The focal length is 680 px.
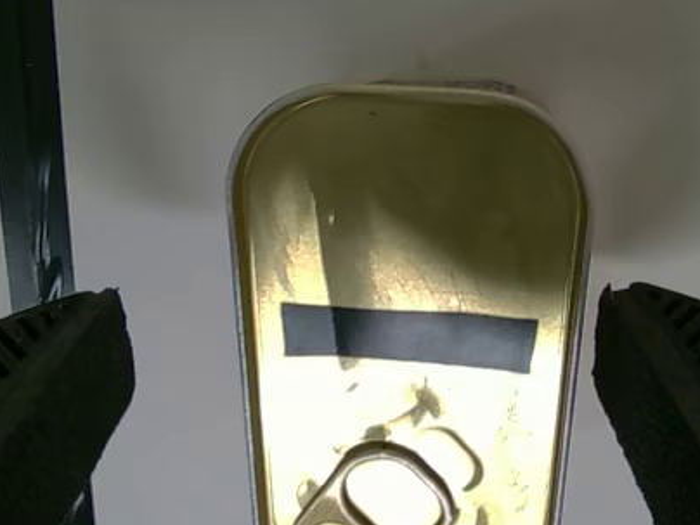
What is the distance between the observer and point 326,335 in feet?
0.386

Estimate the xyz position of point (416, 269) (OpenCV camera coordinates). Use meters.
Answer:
(0.011, 0.001, 0.110)

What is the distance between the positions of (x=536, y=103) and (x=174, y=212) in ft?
0.287

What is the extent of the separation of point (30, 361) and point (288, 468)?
5.1 centimetres

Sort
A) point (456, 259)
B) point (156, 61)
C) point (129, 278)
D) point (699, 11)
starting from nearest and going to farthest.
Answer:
point (456, 259)
point (699, 11)
point (156, 61)
point (129, 278)

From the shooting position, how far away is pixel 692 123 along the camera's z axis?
0.442 ft

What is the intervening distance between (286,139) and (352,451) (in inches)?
2.24

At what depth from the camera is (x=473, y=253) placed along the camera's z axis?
10.6 centimetres

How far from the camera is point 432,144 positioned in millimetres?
102

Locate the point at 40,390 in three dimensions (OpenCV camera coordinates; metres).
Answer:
(-0.039, 0.016, 0.091)

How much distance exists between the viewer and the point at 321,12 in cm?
14.4

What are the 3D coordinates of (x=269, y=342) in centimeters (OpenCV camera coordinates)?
(-1.4, 1.4, 12.1)

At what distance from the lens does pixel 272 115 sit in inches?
4.17

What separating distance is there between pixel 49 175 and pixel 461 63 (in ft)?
0.336

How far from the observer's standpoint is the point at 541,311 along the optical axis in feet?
0.352

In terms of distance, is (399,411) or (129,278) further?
(129,278)

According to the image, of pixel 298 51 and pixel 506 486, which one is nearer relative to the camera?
pixel 506 486

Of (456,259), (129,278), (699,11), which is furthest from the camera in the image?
(129,278)

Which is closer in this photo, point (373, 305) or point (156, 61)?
point (373, 305)

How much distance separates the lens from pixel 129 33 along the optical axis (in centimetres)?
15.4

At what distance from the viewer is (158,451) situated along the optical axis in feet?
0.630

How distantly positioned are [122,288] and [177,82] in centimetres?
5.5

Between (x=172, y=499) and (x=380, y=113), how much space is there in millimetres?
141
